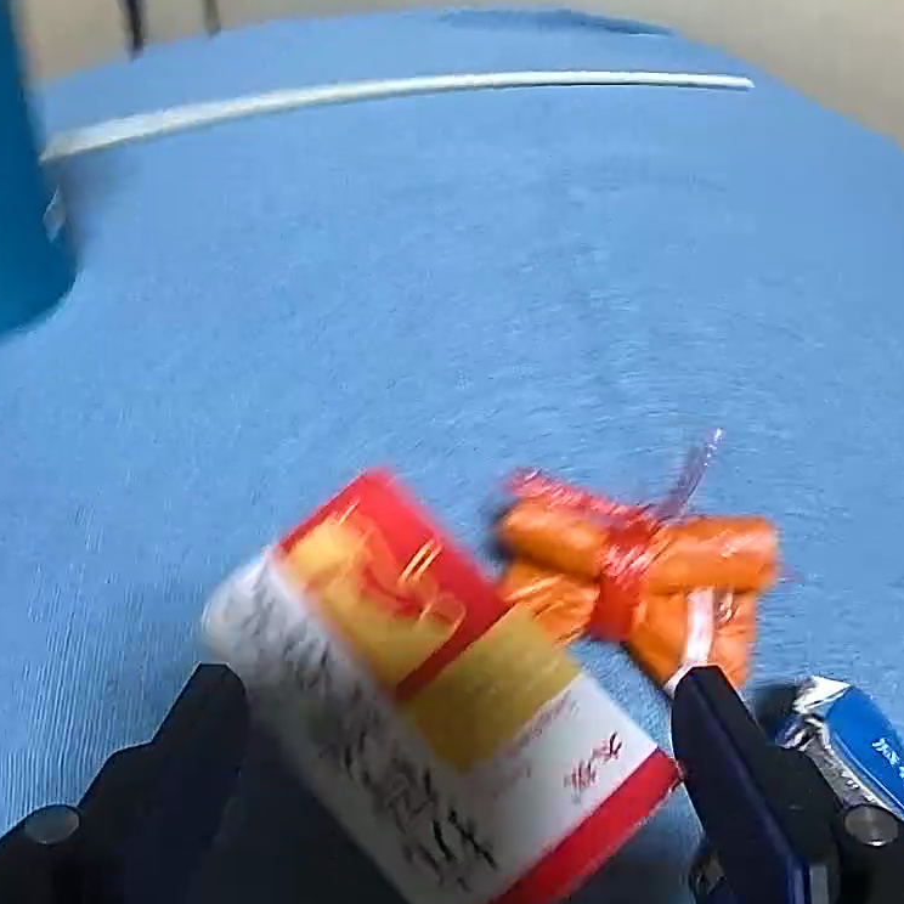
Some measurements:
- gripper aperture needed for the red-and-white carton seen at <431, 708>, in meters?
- Around 0.050 meters across.
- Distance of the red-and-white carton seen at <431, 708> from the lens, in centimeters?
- Roughly 12.6 centimeters from the viewpoint.
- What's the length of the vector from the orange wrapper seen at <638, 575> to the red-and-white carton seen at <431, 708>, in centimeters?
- The distance is about 6.6 centimeters.
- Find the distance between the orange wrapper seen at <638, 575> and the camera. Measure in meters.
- Looks like 0.169 meters.
